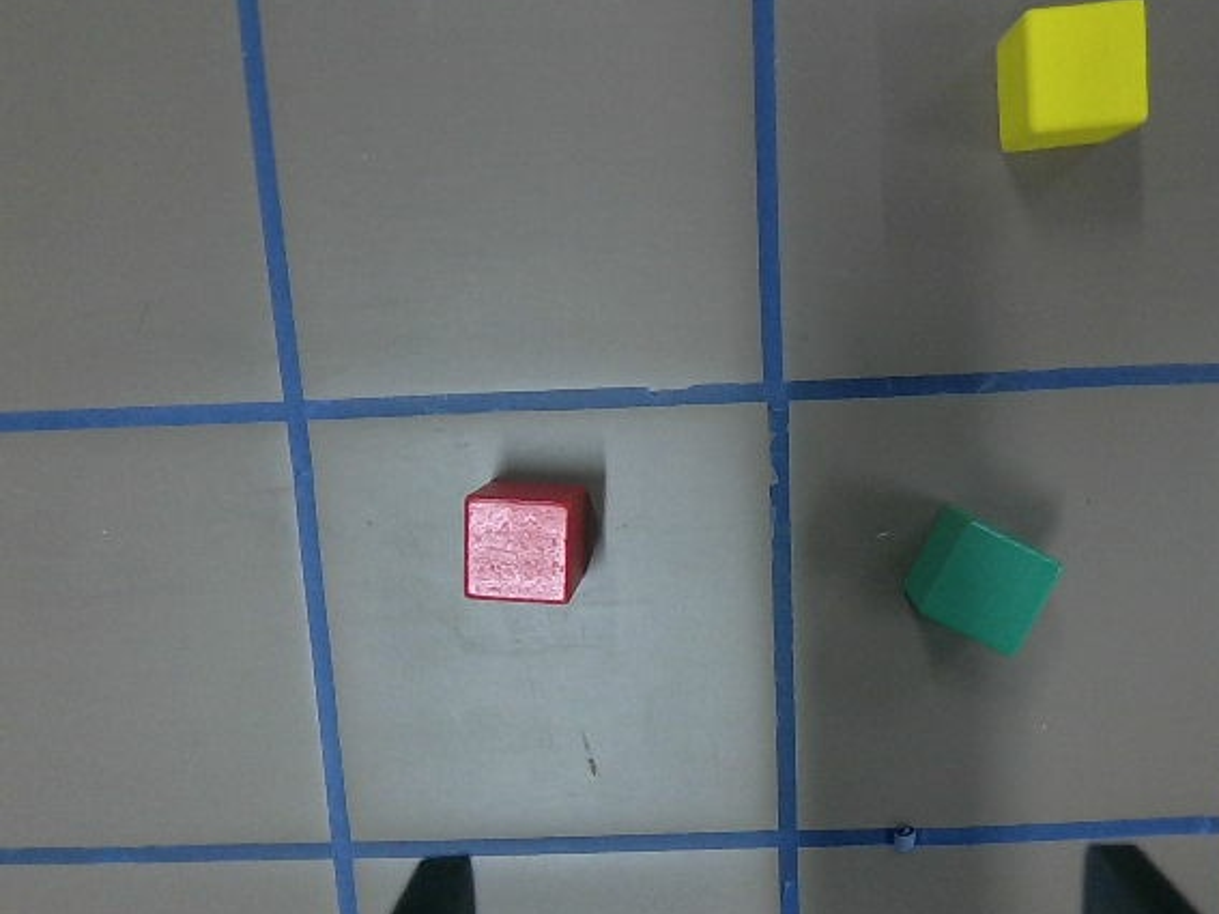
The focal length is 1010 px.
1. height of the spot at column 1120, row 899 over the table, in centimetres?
Its height is 38.4 centimeters.
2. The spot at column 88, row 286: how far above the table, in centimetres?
It's 0.0 centimeters up.
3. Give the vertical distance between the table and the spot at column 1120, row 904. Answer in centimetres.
Its height is 38.4 centimeters.
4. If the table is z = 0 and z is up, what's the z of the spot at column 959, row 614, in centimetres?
Its height is 4.4 centimeters.
